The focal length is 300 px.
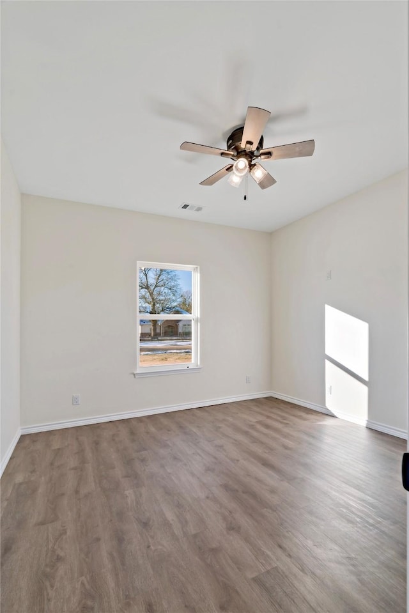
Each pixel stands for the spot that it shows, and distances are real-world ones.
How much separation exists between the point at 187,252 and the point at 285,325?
1.98 meters

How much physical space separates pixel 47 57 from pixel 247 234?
365 cm

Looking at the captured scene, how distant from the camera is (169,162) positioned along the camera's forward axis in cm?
296

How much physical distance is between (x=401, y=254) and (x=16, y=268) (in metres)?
4.16

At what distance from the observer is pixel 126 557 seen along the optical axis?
162 cm

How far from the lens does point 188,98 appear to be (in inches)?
83.6

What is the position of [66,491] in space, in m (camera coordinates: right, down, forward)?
(-1.03, 1.39, 2.26)

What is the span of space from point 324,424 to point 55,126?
411 centimetres

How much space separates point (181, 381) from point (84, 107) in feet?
11.1

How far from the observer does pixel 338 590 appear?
1.41 m

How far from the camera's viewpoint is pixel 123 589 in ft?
4.69

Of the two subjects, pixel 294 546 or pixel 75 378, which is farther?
pixel 75 378

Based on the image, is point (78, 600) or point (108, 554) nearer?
point (78, 600)

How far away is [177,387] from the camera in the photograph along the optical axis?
435 centimetres

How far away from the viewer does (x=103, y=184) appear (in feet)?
11.1

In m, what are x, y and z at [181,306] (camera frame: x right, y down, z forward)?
(-0.35, 0.00, 4.56)

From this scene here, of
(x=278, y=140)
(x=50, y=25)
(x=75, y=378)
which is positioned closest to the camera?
(x=50, y=25)

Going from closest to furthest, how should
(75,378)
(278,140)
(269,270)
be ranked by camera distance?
1. (278,140)
2. (75,378)
3. (269,270)

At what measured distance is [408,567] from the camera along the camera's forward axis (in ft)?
1.48

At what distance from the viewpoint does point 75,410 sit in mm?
3703

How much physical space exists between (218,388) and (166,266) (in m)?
2.02

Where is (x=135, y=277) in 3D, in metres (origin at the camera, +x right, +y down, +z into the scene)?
(-0.95, -0.39, 4.14)

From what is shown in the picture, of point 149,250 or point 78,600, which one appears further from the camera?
point 149,250
